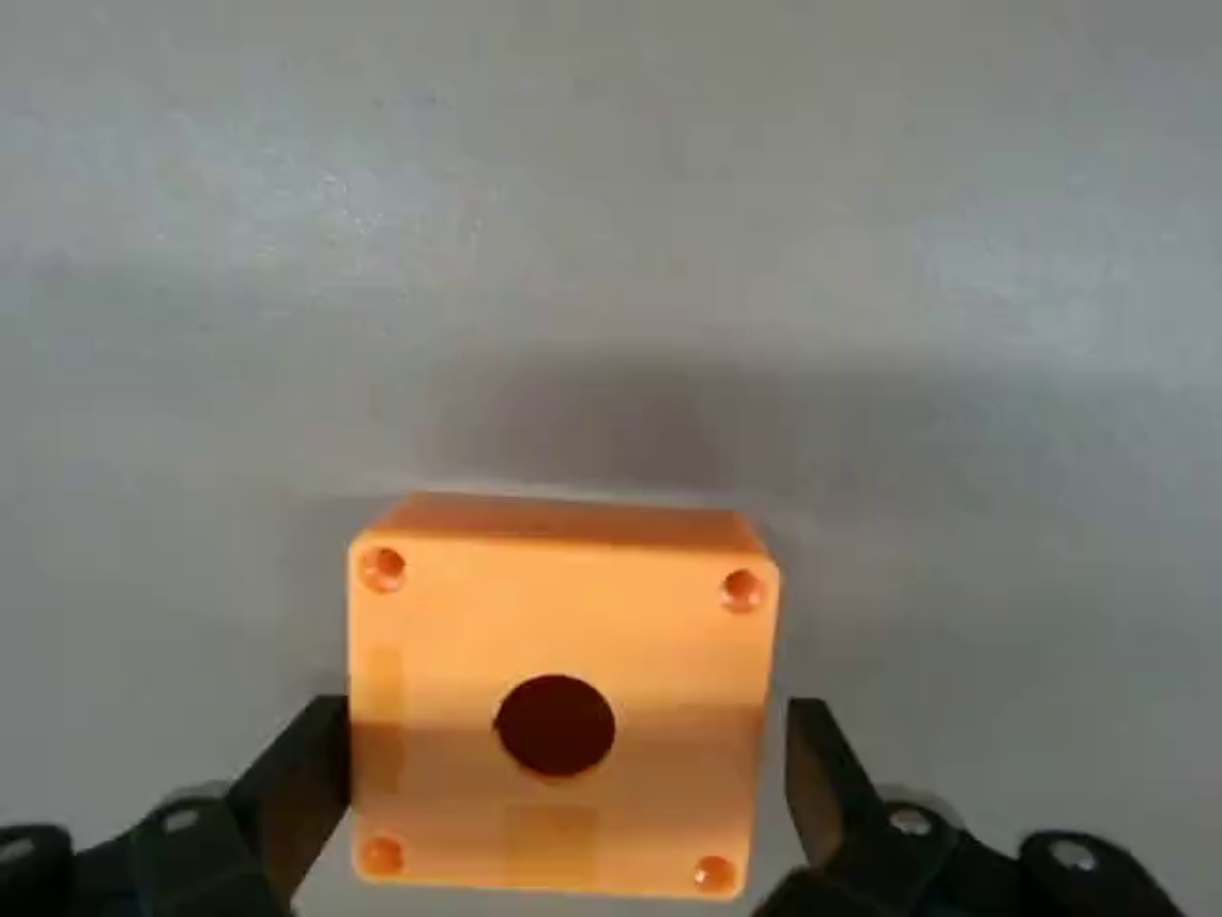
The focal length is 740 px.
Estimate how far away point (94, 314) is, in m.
0.151
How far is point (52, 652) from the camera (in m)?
0.164
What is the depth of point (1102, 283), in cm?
15.6
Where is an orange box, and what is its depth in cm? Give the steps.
Location: (556, 805)
Endpoints: (347, 686), (769, 707)
Apparent size = sqrt((769 - 347)**2 + (707 - 686)**2) = 423 px
True size ~ 7.7 cm
Distance from the camera = focal length * true size / apparent size = 740 * 7.7 / 423 = 13.5 cm
